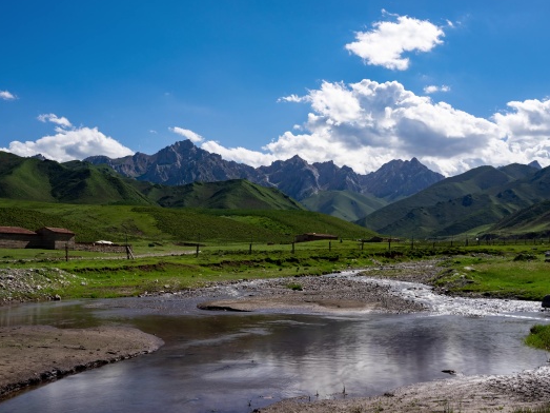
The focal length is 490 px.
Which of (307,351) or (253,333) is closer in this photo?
(307,351)

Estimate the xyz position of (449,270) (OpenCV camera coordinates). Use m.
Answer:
(25.37, 9.29, 72.80)

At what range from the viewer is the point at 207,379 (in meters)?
21.4

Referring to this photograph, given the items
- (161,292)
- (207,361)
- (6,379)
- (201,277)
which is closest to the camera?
(6,379)

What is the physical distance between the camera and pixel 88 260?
71.9 m

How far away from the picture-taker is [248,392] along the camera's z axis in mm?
19769

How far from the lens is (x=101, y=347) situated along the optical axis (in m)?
26.6

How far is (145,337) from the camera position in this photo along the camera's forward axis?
2993 centimetres

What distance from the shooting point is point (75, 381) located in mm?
21058

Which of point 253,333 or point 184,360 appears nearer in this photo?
point 184,360

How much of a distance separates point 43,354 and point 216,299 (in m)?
26.3

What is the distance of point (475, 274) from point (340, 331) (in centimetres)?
3872

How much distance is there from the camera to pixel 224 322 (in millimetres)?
36179

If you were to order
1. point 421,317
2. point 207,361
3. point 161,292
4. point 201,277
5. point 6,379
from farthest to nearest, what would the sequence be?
point 201,277 > point 161,292 > point 421,317 > point 207,361 > point 6,379

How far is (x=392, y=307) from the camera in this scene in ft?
146

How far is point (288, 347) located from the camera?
28115 millimetres

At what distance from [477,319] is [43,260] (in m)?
56.1

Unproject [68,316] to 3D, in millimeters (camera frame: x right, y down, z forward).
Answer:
(-16126, 8612, 37787)

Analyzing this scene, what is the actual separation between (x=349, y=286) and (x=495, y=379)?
138 feet

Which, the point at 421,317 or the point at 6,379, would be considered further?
the point at 421,317

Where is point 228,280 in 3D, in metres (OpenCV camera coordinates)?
(-6.40, 10.23, 67.39)

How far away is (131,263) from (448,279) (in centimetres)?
4274

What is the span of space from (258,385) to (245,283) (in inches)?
1749
